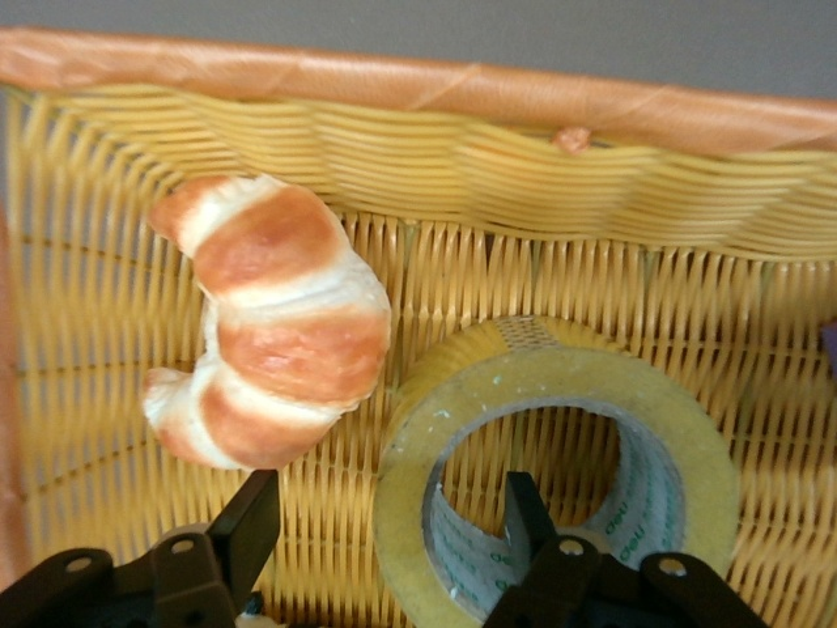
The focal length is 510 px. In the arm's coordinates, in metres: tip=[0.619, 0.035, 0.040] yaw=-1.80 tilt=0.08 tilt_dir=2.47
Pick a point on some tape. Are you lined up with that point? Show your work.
Tape: at (672, 497)
Going straight down, the gripper lands at: (390, 511)
Error right in the picture: about 0.090 m
Error up in the picture: about 0.005 m
Picture right, in the arm's axes = (cos(yaw), sin(yaw)) = (cos(-1.80), sin(-1.80)) = (-0.227, -0.974)
Picture up, in the arm's axes = (-sin(yaw), cos(yaw)) = (0.974, -0.227)
Move = error right * picture right + error up * picture up = 0.090 * (-0.227, -0.974) + 0.005 * (0.974, -0.227) = (-0.016, -0.089) m
Goal = tip + move = (0.619, 0.035) + (-0.016, -0.089) = (0.603, -0.054) m
Distance to move = sqrt((-0.016)^2 + (-0.089)^2) = 0.090 m
Lined up (within 0.02 m)? 0.090 >= 0.02, so no
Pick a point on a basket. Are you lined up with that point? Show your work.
Basket: at (658, 216)
Going straight down, the gripper lands at: (390, 511)
Error right in the picture: about 0.085 m
Error up in the picture: about 0.094 m
Picture right, in the arm's axes = (cos(yaw), sin(yaw)) = (cos(-1.80), sin(-1.80)) = (-0.227, -0.974)
Picture up, in the arm's axes = (-sin(yaw), cos(yaw)) = (0.974, -0.227)
Move = error right * picture right + error up * picture up = 0.085 * (-0.227, -0.974) + 0.094 * (0.974, -0.227) = (0.072, -0.104) m
Goal = tip + move = (0.619, 0.035) + (0.072, -0.104) = (0.691, -0.069) m
Distance to move = sqrt(0.072^2 + (-0.104)^2) = 0.126 m
Lined up (within 0.02 m)? 0.126 >= 0.02, so no
